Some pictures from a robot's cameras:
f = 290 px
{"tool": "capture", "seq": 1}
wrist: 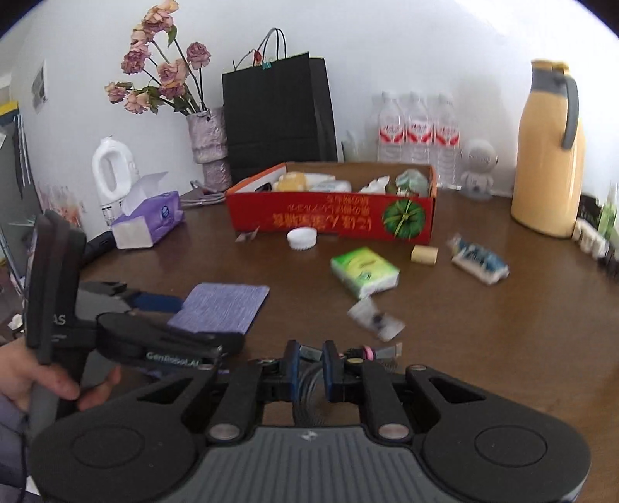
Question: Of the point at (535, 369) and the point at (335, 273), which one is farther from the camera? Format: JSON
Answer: {"result": "point at (335, 273)"}

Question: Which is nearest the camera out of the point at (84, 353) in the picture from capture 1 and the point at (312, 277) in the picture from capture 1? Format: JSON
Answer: {"result": "point at (84, 353) in the picture from capture 1"}

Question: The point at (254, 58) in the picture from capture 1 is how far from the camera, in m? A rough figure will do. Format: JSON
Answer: {"result_m": 0.54}

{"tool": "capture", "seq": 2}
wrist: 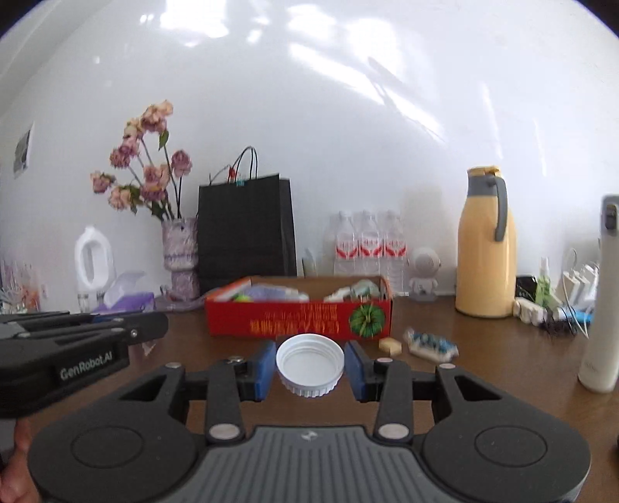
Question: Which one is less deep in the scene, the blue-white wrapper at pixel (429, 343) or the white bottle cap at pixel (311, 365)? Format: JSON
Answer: {"result": "white bottle cap"}

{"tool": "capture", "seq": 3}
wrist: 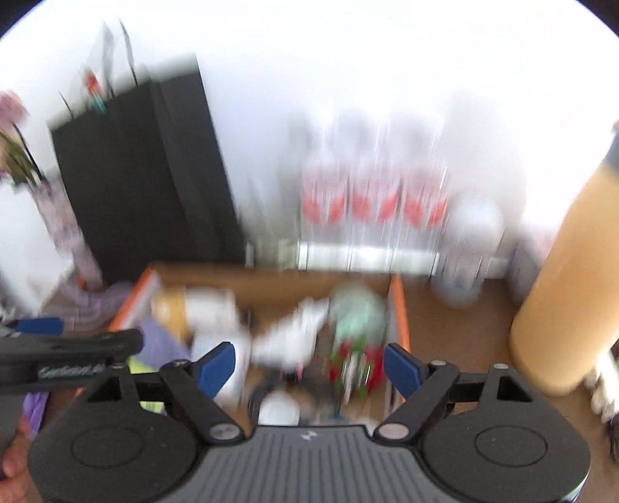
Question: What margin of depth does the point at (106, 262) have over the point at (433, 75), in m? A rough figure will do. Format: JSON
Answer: {"result_m": 0.15}

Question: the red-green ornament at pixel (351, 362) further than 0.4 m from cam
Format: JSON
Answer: {"result": false}

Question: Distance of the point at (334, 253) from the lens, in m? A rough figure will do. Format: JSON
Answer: {"result_m": 0.39}

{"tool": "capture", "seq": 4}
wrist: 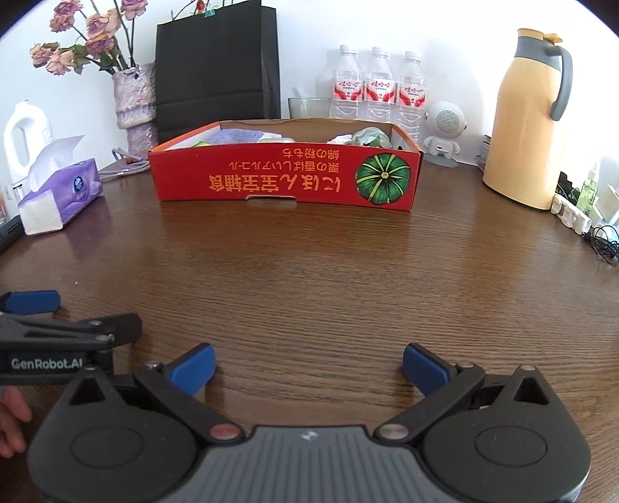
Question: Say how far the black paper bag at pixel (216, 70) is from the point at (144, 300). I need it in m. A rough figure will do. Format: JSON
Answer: {"result_m": 0.47}

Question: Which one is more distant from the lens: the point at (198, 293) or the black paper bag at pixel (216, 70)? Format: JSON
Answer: {"result": "black paper bag at pixel (216, 70)"}

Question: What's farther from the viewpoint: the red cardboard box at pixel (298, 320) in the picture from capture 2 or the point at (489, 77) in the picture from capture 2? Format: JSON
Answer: {"result": "point at (489, 77) in the picture from capture 2"}

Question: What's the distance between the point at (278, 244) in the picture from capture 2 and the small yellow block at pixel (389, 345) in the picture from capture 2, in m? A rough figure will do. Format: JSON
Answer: {"result_m": 0.39}

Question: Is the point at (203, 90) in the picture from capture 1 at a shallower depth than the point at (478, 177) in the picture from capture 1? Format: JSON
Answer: {"result": false}

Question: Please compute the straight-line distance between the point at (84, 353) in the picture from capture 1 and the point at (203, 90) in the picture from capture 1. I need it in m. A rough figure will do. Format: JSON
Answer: {"result_m": 0.84}

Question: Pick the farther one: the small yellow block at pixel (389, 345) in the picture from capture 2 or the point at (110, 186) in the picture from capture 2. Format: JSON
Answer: {"result": "point at (110, 186) in the picture from capture 2"}

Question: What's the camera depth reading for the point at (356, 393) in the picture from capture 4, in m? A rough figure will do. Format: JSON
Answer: {"result_m": 0.14}

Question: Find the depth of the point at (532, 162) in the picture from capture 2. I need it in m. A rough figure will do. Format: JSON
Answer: {"result_m": 0.61}

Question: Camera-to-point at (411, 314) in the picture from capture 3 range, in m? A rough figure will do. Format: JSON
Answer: {"result_m": 0.36}

